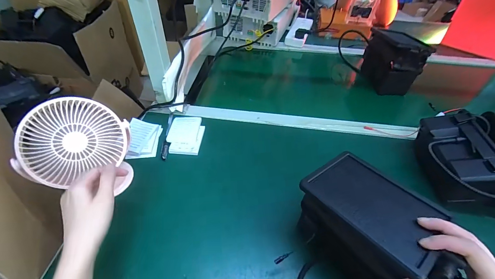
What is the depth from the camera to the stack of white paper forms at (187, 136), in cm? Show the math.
Opposite edges: (166, 136), (203, 136)
True span across the line of sight ≈ 8.6 cm
Apparent span = 203 - 166 = 37 px
Focal length ≈ 240 px
Depth = focal length · true span / apparent span = 240 · 8.6 / 37 = 55.8 cm
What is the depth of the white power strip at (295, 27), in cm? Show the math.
Opposite edges: (304, 18), (292, 47)
True span across the line of sight ≈ 12.7 cm
Apparent span = √((304 - 292)² + (47 - 18)²) = 31 px
Depth = focal length · true span / apparent span = 240 · 12.7 / 31 = 98.3 cm
